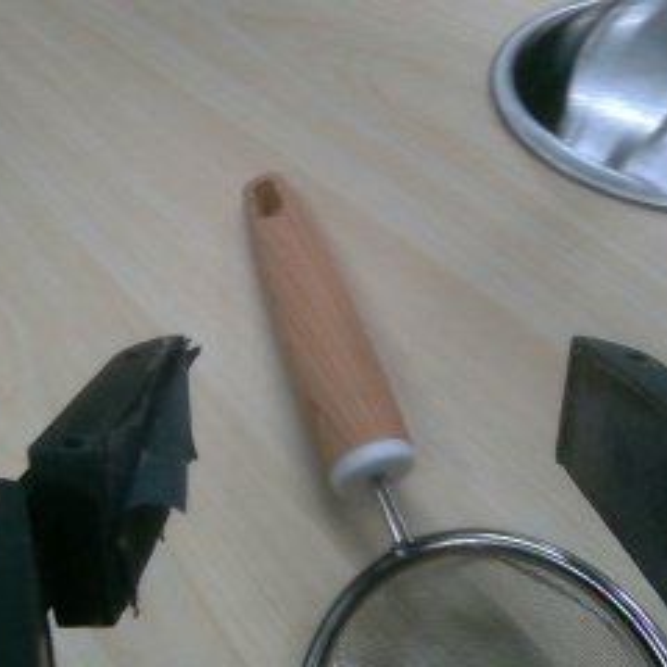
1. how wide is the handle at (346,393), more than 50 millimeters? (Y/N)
N
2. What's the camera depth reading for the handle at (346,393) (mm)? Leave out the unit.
145
